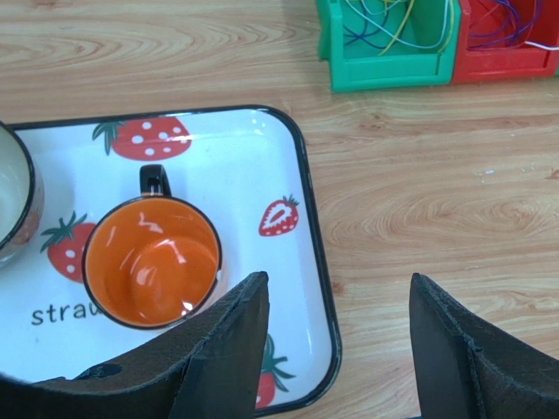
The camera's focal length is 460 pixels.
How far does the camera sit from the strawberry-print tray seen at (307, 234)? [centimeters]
40.6
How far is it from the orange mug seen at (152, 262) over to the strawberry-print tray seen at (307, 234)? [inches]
5.1
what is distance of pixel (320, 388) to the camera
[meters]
0.360
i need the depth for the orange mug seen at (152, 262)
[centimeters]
38.7
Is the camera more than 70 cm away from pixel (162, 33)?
nope
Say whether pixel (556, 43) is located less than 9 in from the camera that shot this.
nope
